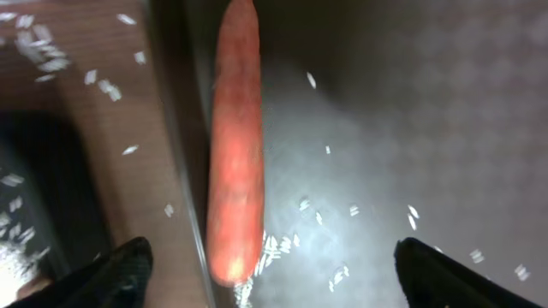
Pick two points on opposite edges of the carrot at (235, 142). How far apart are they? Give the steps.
Actual size ≈ 2.3 cm
Edges: (210, 142), (262, 144)
Apparent size = √((262 - 210)² + (144 - 142)²) = 52 px
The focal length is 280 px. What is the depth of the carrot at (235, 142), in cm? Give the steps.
Depth = focal length · actual size / apparent size = 280 · 2.3 / 52 = 12.4 cm
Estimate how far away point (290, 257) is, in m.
0.166
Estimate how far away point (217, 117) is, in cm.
11.9
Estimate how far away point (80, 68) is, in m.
0.131
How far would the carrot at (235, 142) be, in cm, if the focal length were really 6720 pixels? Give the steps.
Depth = focal length · actual size / apparent size = 6720 · 2.3 / 52 = 297.2 cm
